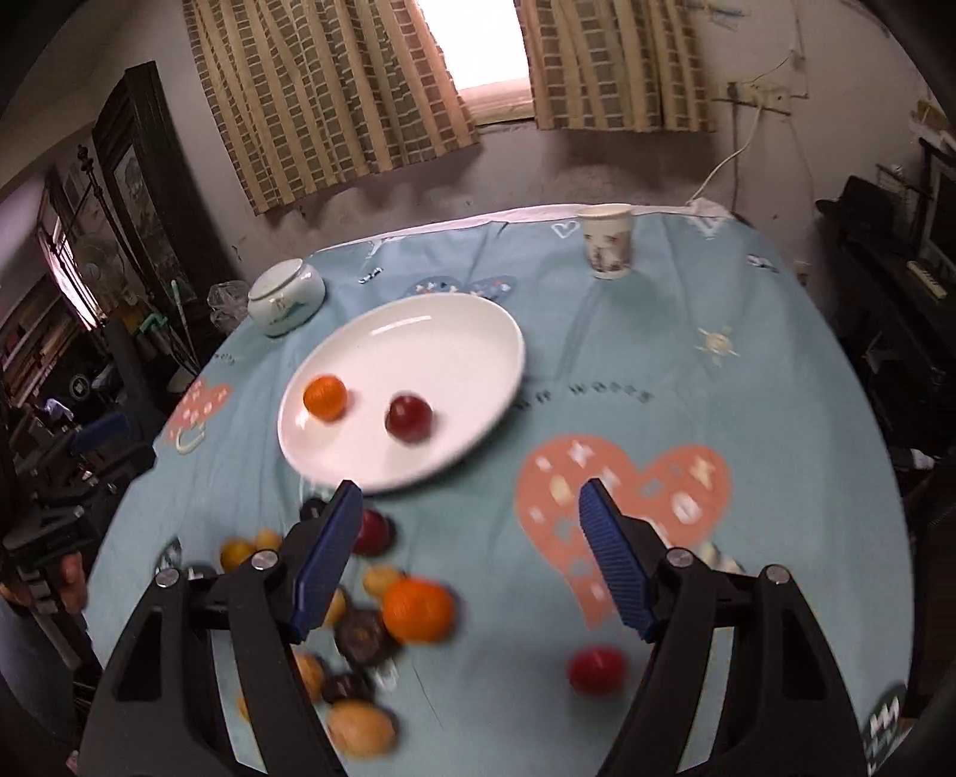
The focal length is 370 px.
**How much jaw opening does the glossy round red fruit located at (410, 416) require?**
About 3.8 centimeters

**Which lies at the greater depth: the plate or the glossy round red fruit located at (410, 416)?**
The plate

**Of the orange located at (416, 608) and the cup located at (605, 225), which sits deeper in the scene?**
The cup

